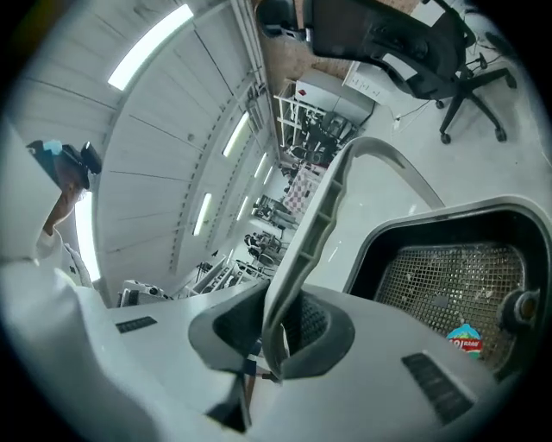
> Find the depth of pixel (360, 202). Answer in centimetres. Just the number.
125.9
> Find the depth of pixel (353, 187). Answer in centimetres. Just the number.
154.2
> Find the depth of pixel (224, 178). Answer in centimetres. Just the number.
363.1
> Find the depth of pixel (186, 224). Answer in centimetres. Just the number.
254.9
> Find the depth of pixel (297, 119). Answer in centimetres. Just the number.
262.6
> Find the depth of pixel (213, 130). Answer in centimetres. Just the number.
218.8
